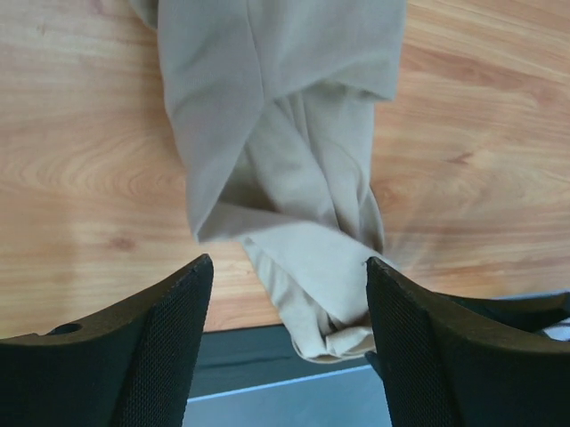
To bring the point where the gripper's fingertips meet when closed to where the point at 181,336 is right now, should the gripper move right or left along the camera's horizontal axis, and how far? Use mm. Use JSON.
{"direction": "left", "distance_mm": 32}

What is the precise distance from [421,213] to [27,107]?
286 mm

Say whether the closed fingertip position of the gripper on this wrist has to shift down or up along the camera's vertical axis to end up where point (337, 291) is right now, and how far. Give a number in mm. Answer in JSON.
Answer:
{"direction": "down", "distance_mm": 40}

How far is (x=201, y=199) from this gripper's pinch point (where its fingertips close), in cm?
5.3

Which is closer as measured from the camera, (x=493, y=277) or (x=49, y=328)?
(x=49, y=328)

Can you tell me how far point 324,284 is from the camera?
268 millimetres

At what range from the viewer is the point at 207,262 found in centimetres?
13.5

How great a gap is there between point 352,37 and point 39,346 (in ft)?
0.49

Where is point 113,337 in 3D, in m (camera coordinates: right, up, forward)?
(-0.034, -0.023, 0.065)

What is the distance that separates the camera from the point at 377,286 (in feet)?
0.42

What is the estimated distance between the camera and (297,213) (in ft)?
0.68

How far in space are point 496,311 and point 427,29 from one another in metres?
0.22

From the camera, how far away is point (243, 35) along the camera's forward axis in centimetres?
13.8

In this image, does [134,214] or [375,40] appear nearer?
[375,40]

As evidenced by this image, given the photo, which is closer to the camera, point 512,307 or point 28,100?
point 28,100

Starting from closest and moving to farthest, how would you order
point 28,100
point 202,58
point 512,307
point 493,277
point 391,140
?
point 202,58, point 28,100, point 391,140, point 512,307, point 493,277

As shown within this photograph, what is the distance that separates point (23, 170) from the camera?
181 mm

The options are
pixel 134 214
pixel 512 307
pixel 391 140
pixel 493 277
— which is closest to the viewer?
pixel 134 214

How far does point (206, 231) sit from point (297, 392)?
1.195 ft

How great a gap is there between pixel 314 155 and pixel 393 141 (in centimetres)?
7.4

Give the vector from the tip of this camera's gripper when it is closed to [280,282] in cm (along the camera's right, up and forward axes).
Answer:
(-0.7, -3.6, 14.5)

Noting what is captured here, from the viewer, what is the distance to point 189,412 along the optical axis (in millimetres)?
408

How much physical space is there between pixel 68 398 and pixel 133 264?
20.4 centimetres

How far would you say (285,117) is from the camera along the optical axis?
17.9 cm

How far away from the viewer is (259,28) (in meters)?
0.14

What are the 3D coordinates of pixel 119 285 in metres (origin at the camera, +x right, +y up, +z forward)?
(-0.126, -0.051, 0.254)

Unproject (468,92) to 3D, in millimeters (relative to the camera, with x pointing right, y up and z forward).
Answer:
(121, 85, 236)
